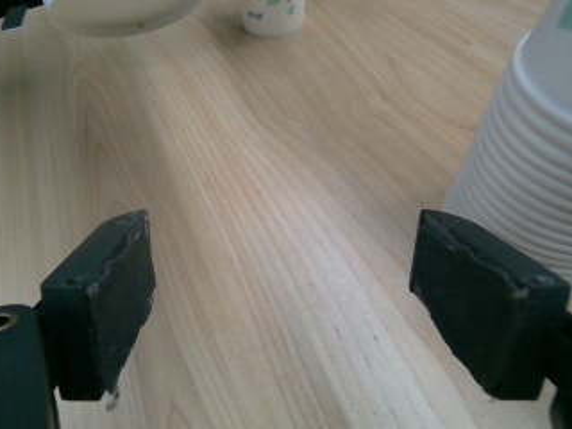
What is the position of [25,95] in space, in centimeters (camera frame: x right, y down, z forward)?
(-21.6, -9.9, 30.3)

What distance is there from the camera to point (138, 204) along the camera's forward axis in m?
0.230

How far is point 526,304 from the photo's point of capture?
0.069 metres

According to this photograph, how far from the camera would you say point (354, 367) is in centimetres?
17.1

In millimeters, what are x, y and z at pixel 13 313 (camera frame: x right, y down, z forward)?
(-46, 17, 62)

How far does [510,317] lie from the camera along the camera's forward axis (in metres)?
0.071

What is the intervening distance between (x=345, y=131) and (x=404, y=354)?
0.143 meters

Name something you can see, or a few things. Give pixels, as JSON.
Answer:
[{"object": "single printed cup", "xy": [272, 16]}]

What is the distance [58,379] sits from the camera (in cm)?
6.5

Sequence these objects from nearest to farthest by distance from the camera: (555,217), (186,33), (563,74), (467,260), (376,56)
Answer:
(467,260) → (563,74) → (555,217) → (376,56) → (186,33)

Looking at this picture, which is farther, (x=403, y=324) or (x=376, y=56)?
(x=376, y=56)

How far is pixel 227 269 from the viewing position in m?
0.202

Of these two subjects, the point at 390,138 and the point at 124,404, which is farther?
the point at 390,138

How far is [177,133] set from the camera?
26.5 centimetres

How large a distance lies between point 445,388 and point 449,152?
0.449ft

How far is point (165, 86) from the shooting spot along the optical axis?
29.7 cm

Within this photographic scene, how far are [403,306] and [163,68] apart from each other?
0.847ft

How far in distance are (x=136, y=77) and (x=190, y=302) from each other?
20.8 centimetres
